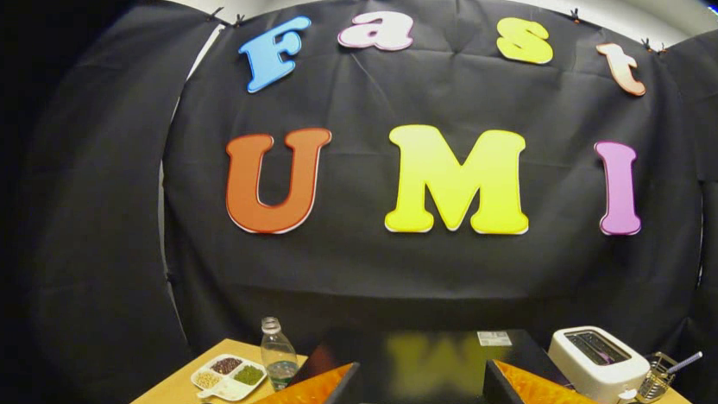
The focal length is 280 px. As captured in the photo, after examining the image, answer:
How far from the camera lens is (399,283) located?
0.586 meters

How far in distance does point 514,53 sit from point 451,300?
851 millimetres

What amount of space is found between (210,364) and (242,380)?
0.102 metres

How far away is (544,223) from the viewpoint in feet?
1.789

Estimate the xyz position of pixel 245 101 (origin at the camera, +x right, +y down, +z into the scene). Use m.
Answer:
(-0.374, -0.365, 0.767)

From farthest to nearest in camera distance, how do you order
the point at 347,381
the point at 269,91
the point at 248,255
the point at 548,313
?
the point at 269,91 > the point at 248,255 > the point at 548,313 > the point at 347,381

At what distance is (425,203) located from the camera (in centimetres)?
62.9

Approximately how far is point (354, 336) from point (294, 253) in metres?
0.335

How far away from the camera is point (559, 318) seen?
49.0cm

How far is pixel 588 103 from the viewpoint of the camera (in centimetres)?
54.8

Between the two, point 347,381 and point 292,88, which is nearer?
point 347,381

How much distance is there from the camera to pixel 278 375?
1.141ft

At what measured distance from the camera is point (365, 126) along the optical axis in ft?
2.285

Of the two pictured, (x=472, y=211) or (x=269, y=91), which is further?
(x=269, y=91)

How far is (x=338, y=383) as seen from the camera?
4.20 inches

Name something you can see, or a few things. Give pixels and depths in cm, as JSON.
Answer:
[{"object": "closed electric oven", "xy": [425, 380], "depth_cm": 23.0}]

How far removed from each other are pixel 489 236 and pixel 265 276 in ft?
1.840

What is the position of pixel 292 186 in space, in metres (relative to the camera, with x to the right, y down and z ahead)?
(-0.169, -0.049, 0.690)
